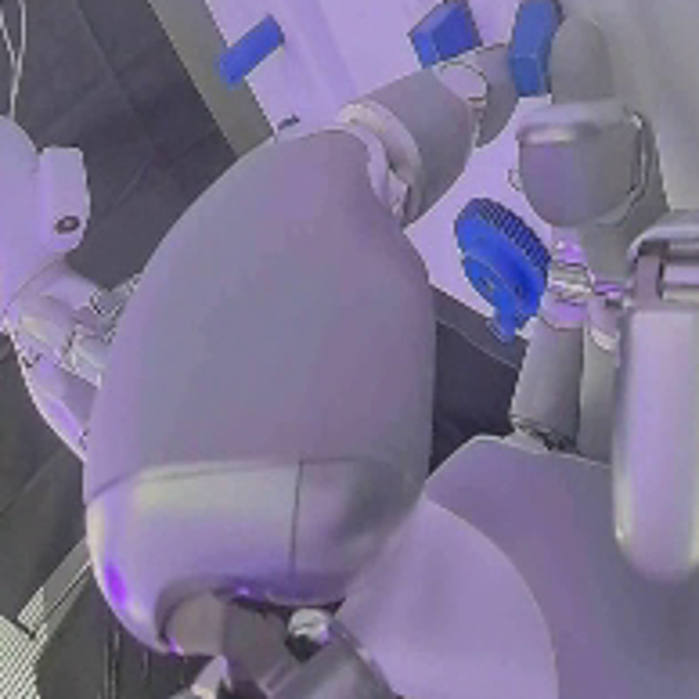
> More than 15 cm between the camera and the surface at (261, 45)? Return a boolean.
true
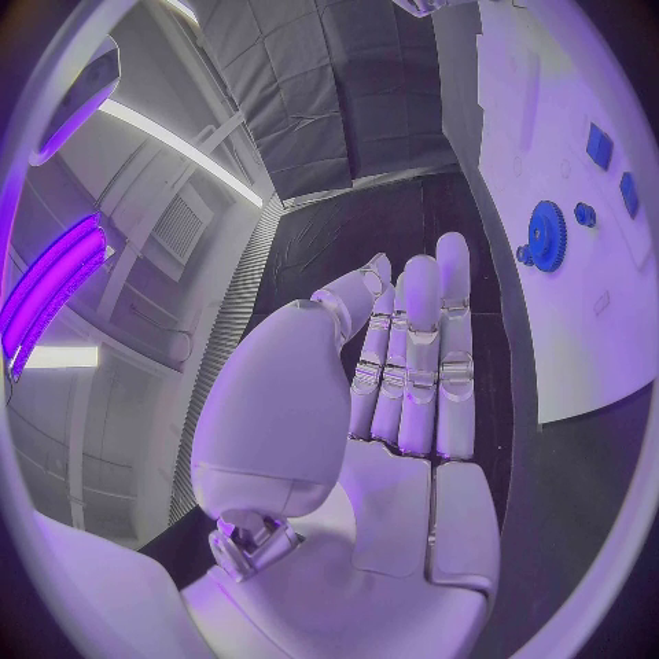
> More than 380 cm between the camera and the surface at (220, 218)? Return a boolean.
false
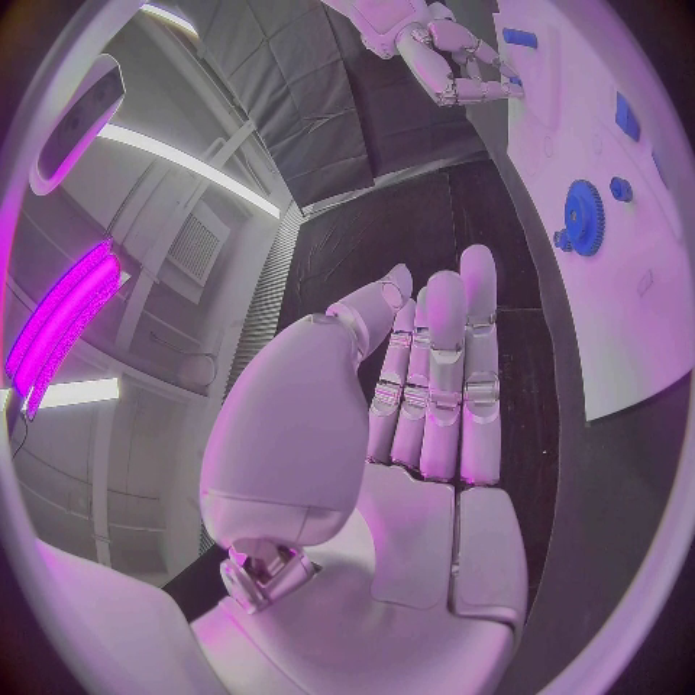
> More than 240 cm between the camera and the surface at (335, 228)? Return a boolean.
false
